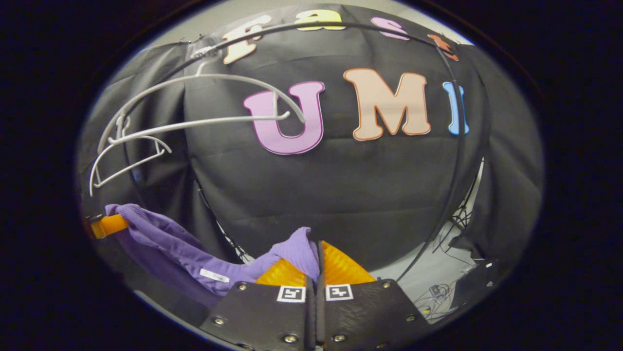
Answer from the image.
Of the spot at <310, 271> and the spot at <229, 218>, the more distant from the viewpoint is the spot at <229, 218>.
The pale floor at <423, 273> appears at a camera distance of 75.6 cm.
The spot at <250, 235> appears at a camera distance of 72.8 cm.
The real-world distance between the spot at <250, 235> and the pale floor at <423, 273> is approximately 129.3 cm.
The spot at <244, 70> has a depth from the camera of 41.6 cm.
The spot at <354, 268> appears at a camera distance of 8.8 cm.
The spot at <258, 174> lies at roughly 58.8 cm from the camera.
